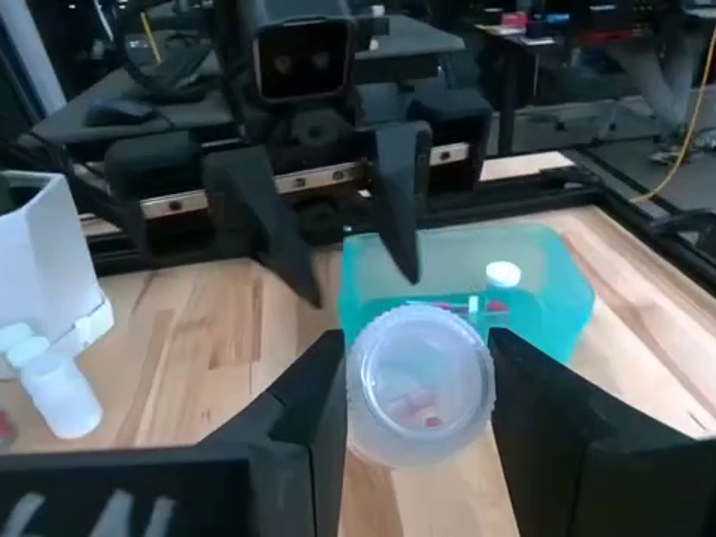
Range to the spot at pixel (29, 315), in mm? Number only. 382
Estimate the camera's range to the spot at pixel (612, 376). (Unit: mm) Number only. 346
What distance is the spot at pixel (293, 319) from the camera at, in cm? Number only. 44.1
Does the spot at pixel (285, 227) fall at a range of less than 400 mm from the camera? yes
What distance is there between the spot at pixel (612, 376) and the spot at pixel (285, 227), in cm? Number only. 27.4
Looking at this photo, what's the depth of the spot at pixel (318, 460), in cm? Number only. 7.0
